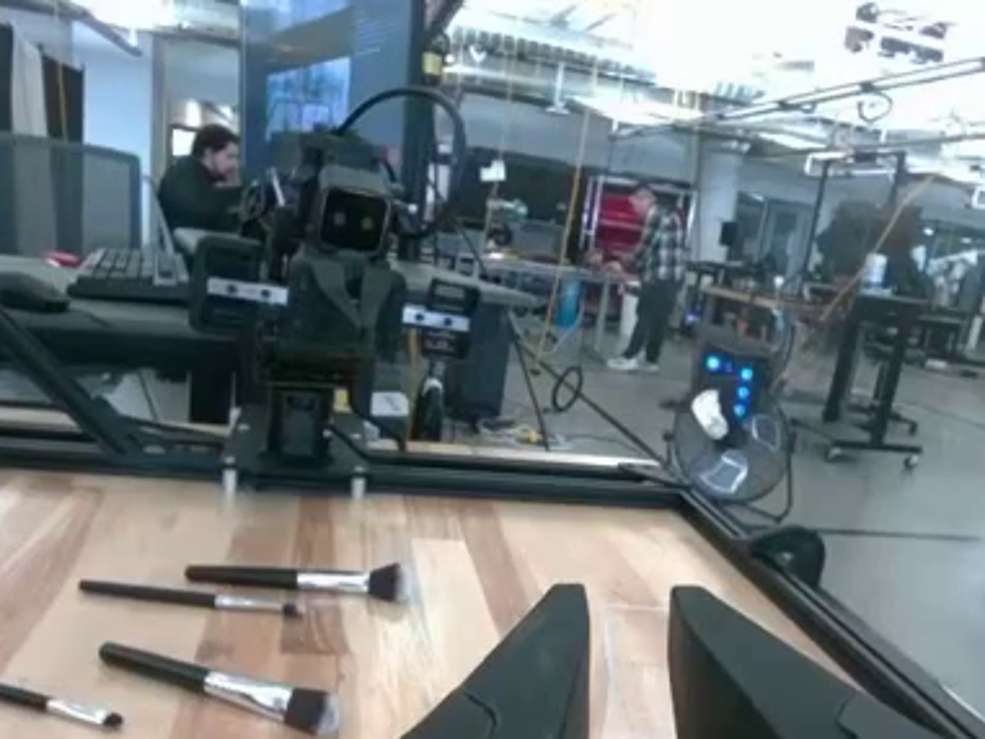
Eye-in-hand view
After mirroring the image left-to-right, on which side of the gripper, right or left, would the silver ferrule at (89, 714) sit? right
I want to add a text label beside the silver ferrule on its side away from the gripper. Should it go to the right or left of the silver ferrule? left
